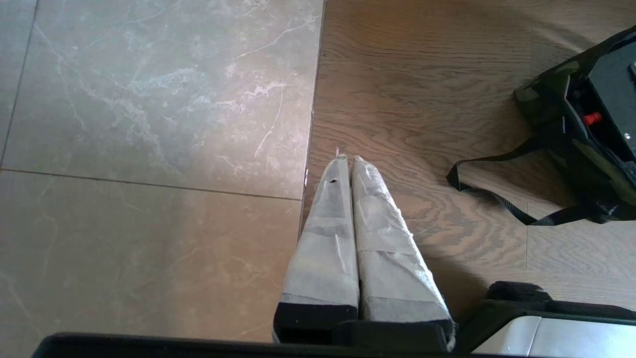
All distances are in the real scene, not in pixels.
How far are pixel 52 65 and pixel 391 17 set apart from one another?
0.714 metres

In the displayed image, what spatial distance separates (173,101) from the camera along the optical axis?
641 millimetres

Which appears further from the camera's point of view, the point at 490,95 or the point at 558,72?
the point at 490,95

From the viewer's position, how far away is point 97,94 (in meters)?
0.642

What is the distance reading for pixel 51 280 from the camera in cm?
60.3

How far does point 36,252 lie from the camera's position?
24.03 inches

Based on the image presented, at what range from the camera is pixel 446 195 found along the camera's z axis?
626 mm

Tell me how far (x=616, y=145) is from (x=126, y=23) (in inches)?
36.47

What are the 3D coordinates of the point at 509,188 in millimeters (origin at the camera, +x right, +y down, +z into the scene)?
(368, 3, 627)

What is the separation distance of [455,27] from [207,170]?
58.8 cm

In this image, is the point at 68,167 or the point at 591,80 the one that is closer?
the point at 591,80

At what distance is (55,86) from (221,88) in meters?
0.344

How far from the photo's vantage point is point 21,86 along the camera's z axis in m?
0.648

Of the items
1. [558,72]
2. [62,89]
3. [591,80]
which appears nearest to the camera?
[591,80]

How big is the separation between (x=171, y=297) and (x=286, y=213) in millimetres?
265

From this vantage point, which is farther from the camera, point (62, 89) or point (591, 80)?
point (62, 89)

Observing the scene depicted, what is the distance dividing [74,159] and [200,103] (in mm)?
273

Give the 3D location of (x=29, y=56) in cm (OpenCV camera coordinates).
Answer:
(-61.1, -27.1, 65.4)

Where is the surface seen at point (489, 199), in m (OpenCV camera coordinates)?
(0.327, 0.024, 0.625)

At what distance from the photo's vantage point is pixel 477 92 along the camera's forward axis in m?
0.649

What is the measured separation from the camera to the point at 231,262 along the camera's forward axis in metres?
0.599

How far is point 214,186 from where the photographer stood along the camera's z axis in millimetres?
619

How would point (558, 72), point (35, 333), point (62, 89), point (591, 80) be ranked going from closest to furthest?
1. point (591, 80)
2. point (558, 72)
3. point (35, 333)
4. point (62, 89)
